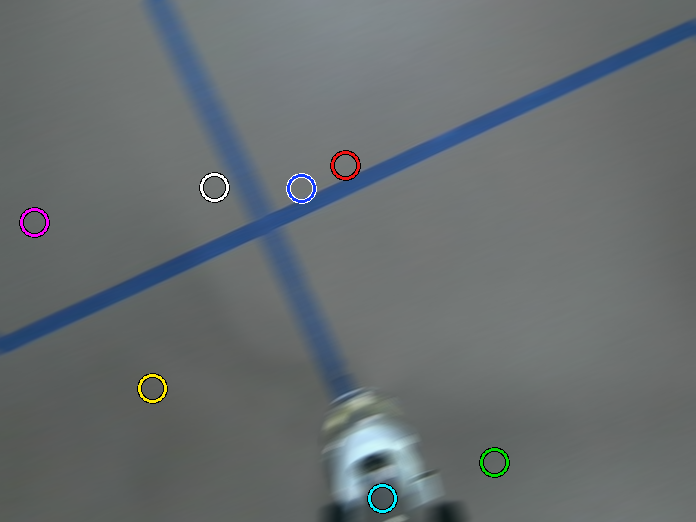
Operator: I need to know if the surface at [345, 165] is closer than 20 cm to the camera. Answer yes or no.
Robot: no
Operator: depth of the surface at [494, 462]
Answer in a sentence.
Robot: The surface at [494, 462] lies at roughly 31.7 cm from the camera.
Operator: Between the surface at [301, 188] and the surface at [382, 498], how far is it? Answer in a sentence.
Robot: The direct distance between the surface at [382, 498] and the surface at [301, 188] works out to 18.9 cm.
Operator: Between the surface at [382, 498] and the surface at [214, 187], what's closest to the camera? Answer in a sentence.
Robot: Out of the surface at [382, 498] and the surface at [214, 187], closest to the camera is the surface at [382, 498].
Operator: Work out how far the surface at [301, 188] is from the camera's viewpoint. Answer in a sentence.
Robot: The surface at [301, 188] is at a depth of 31.2 cm.
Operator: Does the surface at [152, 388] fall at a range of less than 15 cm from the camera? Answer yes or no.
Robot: no
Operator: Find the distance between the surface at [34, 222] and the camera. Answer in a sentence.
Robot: The image puts the surface at [34, 222] at a depth of 30.3 cm.
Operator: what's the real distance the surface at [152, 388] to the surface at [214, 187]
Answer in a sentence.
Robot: The real-world distance between the surface at [152, 388] and the surface at [214, 187] is approximately 12.9 cm.
